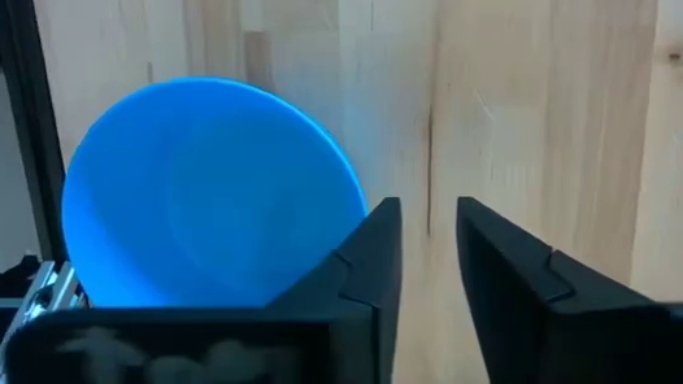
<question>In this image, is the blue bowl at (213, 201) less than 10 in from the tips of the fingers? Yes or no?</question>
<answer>yes</answer>
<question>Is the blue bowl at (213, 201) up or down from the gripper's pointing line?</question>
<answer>down</answer>
